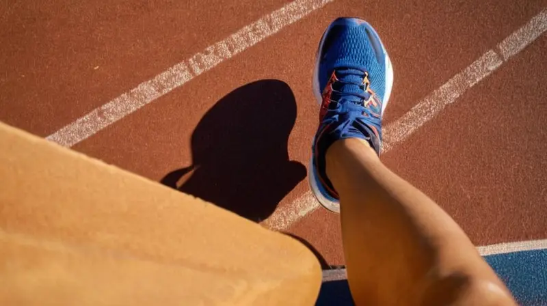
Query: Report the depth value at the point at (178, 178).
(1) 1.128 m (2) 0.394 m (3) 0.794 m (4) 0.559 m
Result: 3
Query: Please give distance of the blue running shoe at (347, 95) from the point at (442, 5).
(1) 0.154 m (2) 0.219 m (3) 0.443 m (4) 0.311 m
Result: 2
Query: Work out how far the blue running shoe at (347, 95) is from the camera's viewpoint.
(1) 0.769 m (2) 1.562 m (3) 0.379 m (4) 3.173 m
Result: 1
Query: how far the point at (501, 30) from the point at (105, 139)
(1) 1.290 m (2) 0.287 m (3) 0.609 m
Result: 3
